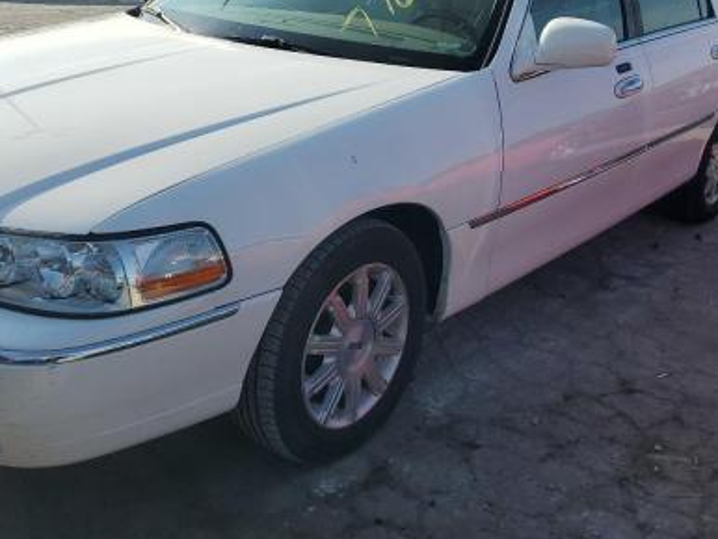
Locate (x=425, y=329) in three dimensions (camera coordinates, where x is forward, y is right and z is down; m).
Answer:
(3.27, 0.22, 0.20)

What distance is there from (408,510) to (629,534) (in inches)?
24.8

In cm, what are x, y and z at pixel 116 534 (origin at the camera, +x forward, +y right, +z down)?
(269, -66, 72)

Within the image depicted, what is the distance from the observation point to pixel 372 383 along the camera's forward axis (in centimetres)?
313

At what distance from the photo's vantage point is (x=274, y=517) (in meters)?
2.81

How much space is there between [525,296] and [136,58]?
2.09m

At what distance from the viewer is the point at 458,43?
3.33m

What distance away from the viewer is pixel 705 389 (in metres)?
3.76

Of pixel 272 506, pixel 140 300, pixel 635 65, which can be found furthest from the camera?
pixel 635 65

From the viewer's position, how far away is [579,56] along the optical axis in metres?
3.27

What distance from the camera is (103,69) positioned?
3135 millimetres

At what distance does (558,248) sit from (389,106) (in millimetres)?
1276

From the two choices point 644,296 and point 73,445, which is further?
point 644,296

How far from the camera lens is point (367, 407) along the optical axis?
313 centimetres

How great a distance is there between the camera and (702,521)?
2962mm

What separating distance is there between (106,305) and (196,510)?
0.83m

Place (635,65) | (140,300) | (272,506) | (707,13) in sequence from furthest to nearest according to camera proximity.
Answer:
(707,13), (635,65), (272,506), (140,300)

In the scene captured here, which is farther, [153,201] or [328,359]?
[328,359]

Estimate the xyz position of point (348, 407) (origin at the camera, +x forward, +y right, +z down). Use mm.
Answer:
(3063, -33, 428)

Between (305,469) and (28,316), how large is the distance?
1109 mm

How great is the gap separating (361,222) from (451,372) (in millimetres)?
1089

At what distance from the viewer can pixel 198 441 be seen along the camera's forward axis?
3121 mm
